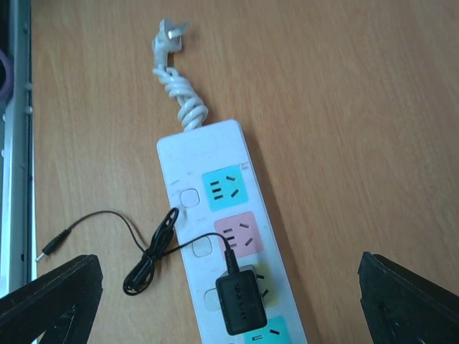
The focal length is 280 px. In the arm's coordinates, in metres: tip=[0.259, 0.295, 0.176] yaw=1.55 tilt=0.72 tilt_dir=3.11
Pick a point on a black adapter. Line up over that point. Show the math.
Black adapter: at (241, 302)
Spot straight below the gripper: (228, 259)
Gap right in the image ≈ 0.008 m
Gap up in the image ≈ -0.026 m
Image right, in the arm's axes = (cos(yaw), sin(yaw)) = (cos(1.55), sin(1.55)) = (0.021, 1.000)
Image up, in the arm's axes = (-sin(yaw), cos(yaw)) = (-1.000, 0.021)
Move = gap right × image right + gap up × image up = 0.008 × (0.021, 1.000) + (-0.026) × (-1.000, 0.021) = (0.026, 0.007) m
Target = tip + move = (0.259, 0.295) + (0.026, 0.007) = (0.285, 0.302) m
Distance to move = √(0.026² + 0.007²) = 0.027 m
Lined up before the move (within 0.02 m)? 0.027 ≥ 0.02, so no
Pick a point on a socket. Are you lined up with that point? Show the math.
Socket: at (239, 228)
Spot straight below the gripper: (228, 259)
Gap right in the image ≈ 0.010 m
Gap up in the image ≈ 0.023 m
Image right, in the arm's axes = (cos(yaw), sin(yaw)) = (cos(1.55), sin(1.55)) = (0.021, 1.000)
Image up, in the arm's axes = (-sin(yaw), cos(yaw)) = (-1.000, 0.021)
Move = gap right × image right + gap up × image up = 0.010 × (0.021, 1.000) + 0.023 × (-1.000, 0.021) = (-0.023, 0.010) m
Target = tip + move = (0.259, 0.295) + (-0.023, 0.010) = (0.236, 0.305) m
Distance to move = √((-0.023)² + 0.010²) = 0.025 m
Lined up (within 0.02 m)? 0.025 ≥ 0.02, so no
